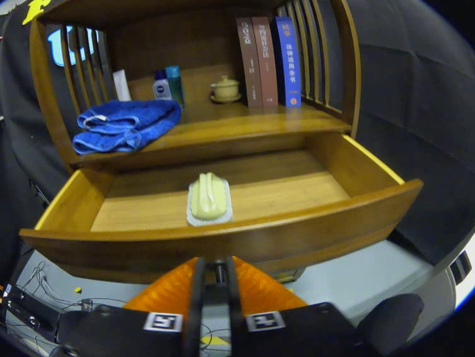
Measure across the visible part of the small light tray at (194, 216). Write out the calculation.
Actual size ≈ 6.7 cm
Edges: (188, 201), (230, 195)
Size in the image = √((230 - 188)² + (201 - 195)²) = 42 px
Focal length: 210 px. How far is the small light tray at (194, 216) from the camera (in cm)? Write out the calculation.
Distance = focal length · actual size / size in the image = 210 · 6.7 / 42 = 33.5 cm
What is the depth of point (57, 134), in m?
0.286
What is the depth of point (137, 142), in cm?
30.1
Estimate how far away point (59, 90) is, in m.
0.735
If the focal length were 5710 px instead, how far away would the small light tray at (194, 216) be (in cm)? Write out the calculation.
Distance = focal length · actual size / size in the image = 5710 · 6.7 / 42 = 910.9 cm
